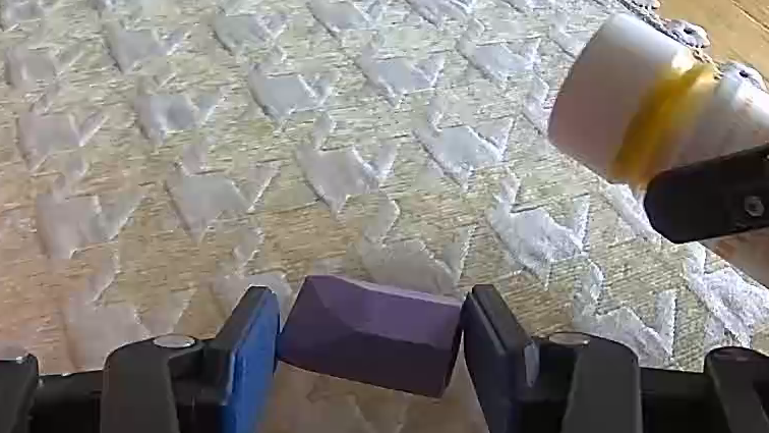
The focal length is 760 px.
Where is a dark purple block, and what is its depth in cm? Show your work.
Location: (392, 337)
Edge pixels: (360, 381), (379, 287)
Apparent span = √((379 − 360)² + (381 − 287)²) = 96 px
Real span ≈ 2.0 cm
Depth = focal length × real span ÷ apparent span = 760 × 2.0 ÷ 96 = 15.8 cm
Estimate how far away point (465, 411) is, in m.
0.186
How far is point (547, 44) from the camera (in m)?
0.319
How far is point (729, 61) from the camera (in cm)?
32.0
